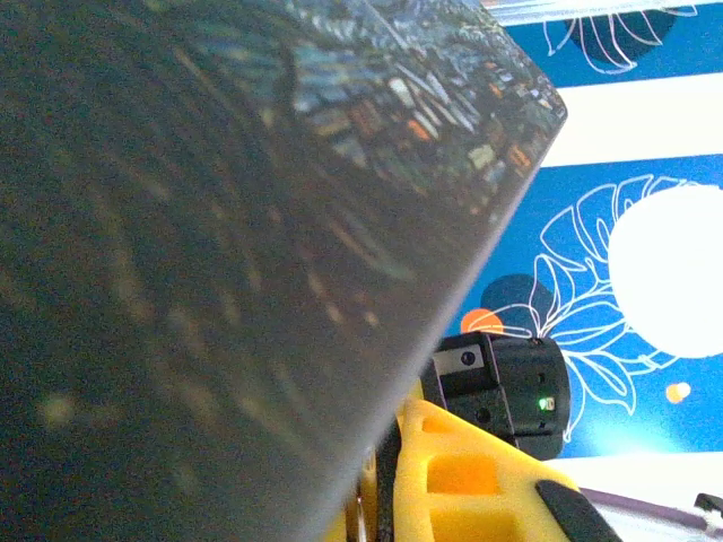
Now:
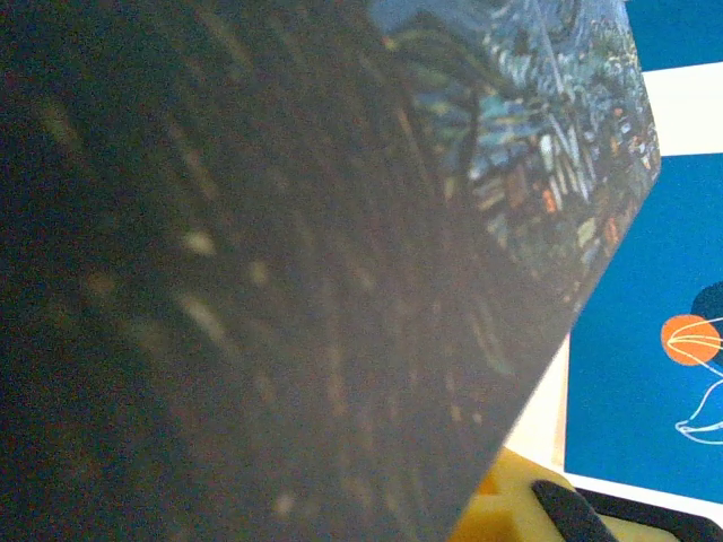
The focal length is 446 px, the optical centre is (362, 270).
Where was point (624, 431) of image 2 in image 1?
hidden
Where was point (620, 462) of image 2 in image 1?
hidden
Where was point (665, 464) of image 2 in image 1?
hidden
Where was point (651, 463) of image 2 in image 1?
hidden
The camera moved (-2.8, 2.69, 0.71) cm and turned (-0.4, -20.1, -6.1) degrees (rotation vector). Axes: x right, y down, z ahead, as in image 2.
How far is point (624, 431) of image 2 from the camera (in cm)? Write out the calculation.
Match in image 1: hidden, so can't triangulate
Depth ≈ 56.2 cm
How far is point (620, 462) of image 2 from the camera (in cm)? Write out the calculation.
Match in image 1: hidden, so can't triangulate
Depth ≈ 56.2 cm
